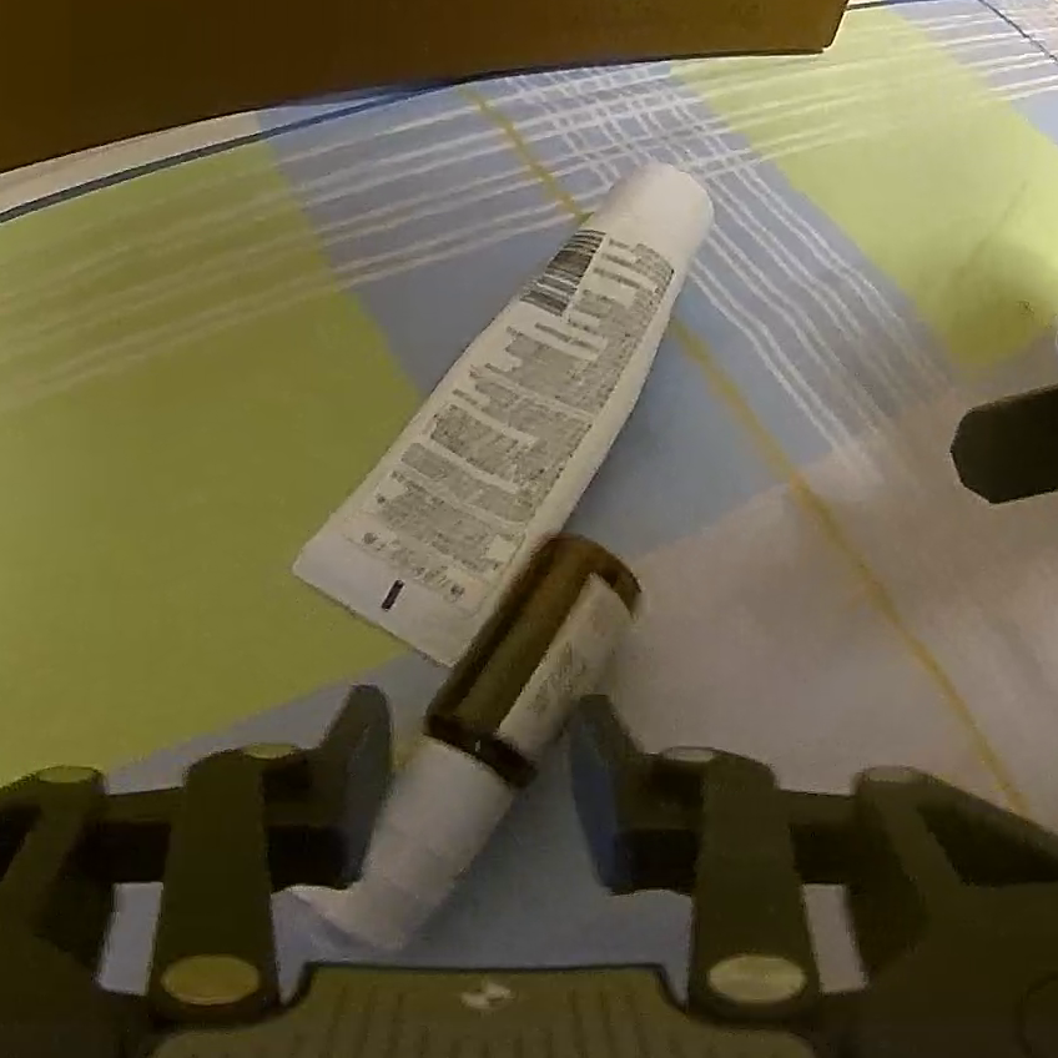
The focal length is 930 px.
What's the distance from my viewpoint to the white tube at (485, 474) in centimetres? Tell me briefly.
20.1 centimeters or so.
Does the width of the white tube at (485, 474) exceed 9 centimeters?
Nope
